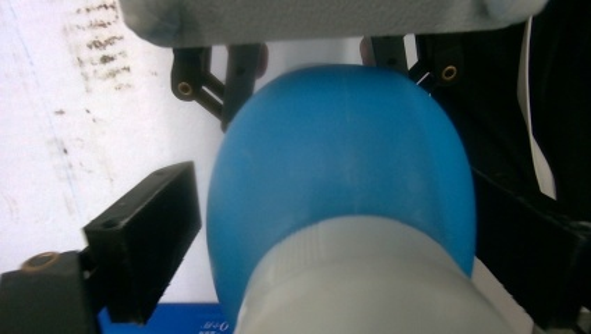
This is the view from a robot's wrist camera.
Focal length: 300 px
Estimate how far from the lens pixel 134,241 is. Tell me briefly.
=> Around 72 millimetres.
camera to pixel 169,262 distance pls
Tell me briefly.
=> Looks like 88 millimetres.
How far from the camera would you say pixel 197,274 is? Tell me briefly.
=> About 276 millimetres from the camera.
Please tell me the depth of pixel 409,124 as seen from the camera. Tell me briefly.
=> 86 millimetres, roughly.
what's the real distance pixel 498,145 to pixel 425,50
Tell me briefly.
=> Roughly 267 millimetres.
From the camera's point of view, how much farther is pixel 563,155 than pixel 425,50? Tell me briefly.
=> Estimated 189 millimetres.
the camera and pixel 498,145 more than 130 millimetres apart?
=> yes
